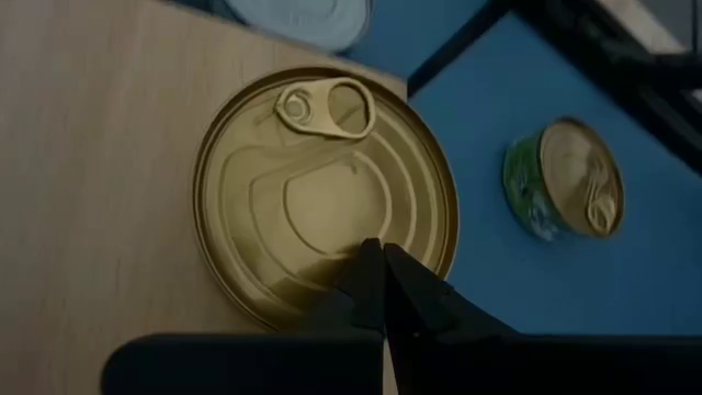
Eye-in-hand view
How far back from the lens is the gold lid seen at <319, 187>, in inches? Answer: Roughly 4.4 inches.
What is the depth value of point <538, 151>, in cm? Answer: Roughly 23.3 centimetres.
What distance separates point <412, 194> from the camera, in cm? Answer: 12.4 centimetres.
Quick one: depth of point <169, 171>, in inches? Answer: It's 4.8 inches away.
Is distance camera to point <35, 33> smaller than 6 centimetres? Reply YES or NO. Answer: NO.
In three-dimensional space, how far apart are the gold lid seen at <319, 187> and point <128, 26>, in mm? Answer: It's about 96 millimetres.
